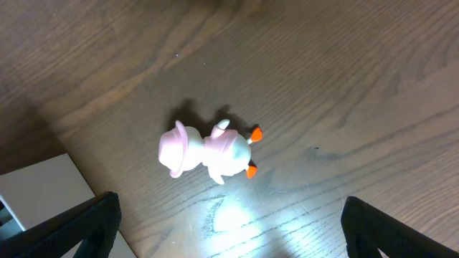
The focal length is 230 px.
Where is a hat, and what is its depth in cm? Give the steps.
Pixel: (174, 138)
Edge pixels: (169, 168), (177, 120)
Size in pixels = √((177 − 169)² + (168 − 120)²) = 49 px
Physical size ≈ 5.5 cm
Distance = focal length × physical size ÷ size in pixels = 230 × 5.5 ÷ 49 = 25.8 cm
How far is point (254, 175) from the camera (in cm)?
30.6
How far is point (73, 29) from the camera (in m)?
0.289
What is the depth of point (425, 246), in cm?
5.8
